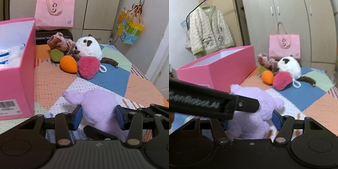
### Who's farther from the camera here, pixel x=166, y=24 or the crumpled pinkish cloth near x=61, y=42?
Pixel x=166, y=24 lies farther out.

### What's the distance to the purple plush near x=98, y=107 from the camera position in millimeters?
That's 146 mm.

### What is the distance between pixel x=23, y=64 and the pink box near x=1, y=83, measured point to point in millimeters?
roughly 41 mm

